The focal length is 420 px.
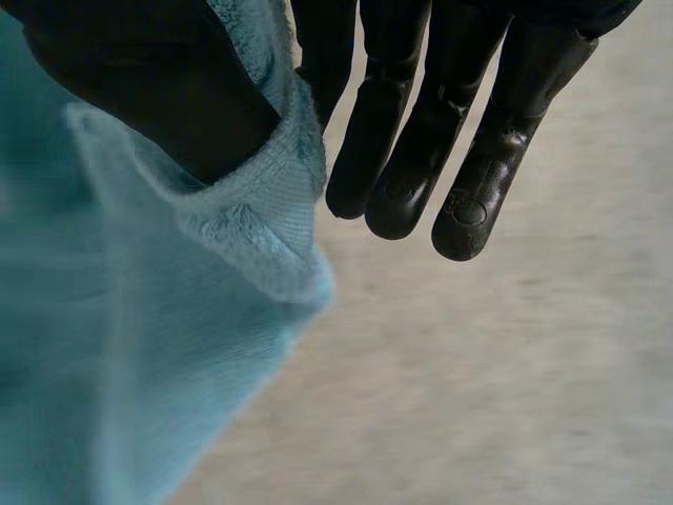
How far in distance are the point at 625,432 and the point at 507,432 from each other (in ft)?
0.57

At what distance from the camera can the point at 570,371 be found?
0.59 metres

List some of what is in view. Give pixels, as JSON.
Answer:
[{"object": "cloth", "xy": [104, 367]}]

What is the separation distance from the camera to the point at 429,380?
0.58m

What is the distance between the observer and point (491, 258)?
1.900ft

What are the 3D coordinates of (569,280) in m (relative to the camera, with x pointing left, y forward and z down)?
(-0.336, 0.585, 0.044)

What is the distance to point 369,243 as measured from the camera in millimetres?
568

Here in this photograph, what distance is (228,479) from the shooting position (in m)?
0.53

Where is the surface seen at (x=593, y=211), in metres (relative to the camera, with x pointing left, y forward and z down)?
(-0.368, 0.580, -0.052)

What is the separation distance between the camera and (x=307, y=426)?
556mm

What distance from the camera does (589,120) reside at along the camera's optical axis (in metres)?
0.57

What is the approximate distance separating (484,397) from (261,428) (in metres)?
0.31

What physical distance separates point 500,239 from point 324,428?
0.36 m

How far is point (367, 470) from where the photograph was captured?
1.846ft

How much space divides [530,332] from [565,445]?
0.17 m
